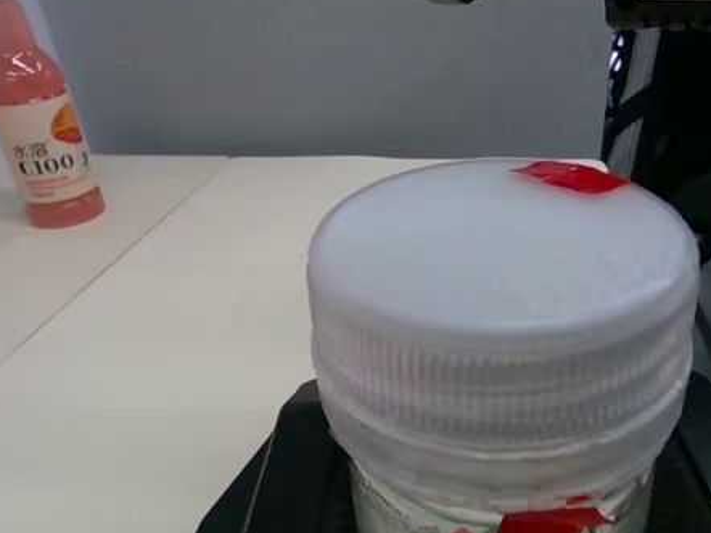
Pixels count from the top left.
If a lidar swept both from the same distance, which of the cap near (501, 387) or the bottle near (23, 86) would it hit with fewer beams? the cap
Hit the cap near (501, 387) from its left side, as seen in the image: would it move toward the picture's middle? no
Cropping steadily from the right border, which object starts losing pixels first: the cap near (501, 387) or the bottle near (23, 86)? the cap
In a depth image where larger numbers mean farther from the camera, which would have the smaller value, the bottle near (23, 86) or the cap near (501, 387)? the cap
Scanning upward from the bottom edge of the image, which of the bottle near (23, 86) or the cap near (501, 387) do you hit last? the bottle
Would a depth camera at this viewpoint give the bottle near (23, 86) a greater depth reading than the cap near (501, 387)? yes
